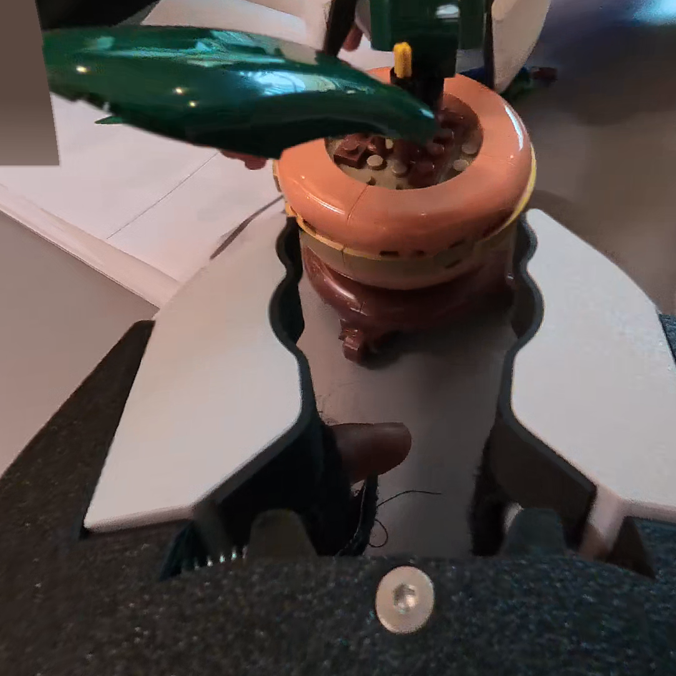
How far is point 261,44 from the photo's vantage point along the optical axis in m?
0.089

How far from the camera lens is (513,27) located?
14.3 cm

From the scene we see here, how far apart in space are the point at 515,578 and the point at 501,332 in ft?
0.472

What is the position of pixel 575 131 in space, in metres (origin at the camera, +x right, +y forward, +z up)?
(0.122, 0.232, 0.107)

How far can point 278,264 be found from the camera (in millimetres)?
106

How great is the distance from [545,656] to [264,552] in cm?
3.1

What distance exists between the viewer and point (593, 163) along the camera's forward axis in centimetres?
22.0

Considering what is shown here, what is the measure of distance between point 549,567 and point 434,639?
0.013 meters

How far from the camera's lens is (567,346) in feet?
0.266

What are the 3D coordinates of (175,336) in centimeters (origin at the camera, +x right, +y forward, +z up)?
(-2.8, 9.4, 0.2)

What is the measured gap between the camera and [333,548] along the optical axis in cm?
15.6

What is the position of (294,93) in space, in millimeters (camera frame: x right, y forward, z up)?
(-7, 79, 41)

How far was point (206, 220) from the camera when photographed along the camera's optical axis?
0.765 feet

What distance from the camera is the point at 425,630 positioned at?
0.053m

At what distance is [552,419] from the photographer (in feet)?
0.235
